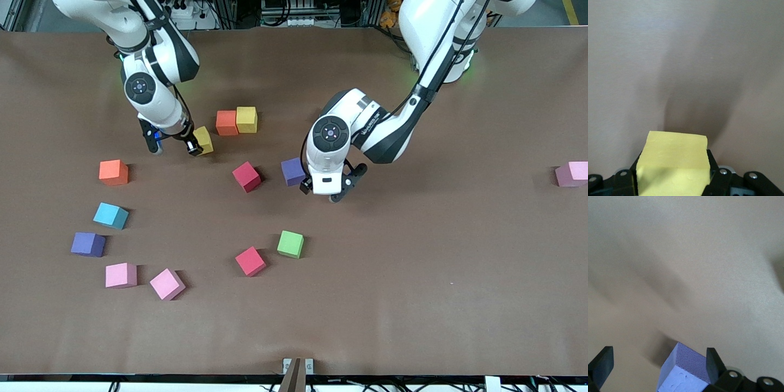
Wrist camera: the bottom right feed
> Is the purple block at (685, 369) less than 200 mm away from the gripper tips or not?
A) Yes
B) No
A
